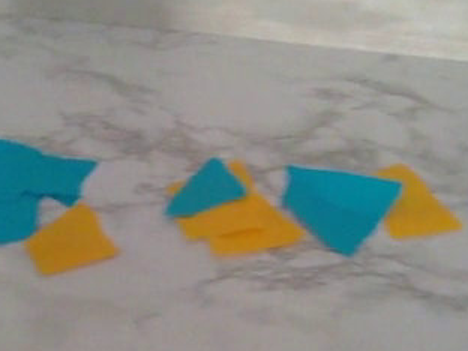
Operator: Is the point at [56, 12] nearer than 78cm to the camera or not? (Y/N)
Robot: Y.
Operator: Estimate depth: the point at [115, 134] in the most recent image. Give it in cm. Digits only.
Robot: 45.1
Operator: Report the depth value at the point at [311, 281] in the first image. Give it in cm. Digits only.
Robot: 37.2
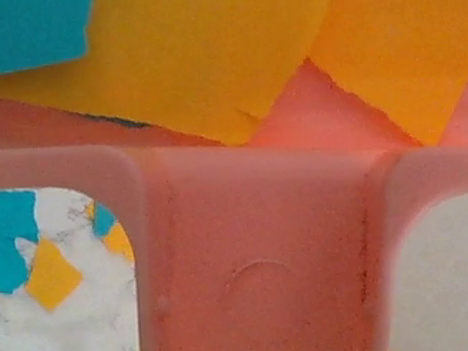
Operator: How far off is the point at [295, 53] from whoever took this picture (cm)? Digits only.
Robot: 8.5
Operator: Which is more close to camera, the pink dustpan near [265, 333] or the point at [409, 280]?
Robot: pink dustpan near [265, 333]
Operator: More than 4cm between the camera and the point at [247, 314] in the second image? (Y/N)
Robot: Y.
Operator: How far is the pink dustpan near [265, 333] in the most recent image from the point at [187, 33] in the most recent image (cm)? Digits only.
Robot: 4.9
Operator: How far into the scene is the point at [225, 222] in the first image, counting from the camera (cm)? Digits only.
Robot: 39.7
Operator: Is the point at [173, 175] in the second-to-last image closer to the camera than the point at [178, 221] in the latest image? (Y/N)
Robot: N.
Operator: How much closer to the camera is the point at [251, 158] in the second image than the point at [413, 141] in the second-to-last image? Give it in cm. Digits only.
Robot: 41.9
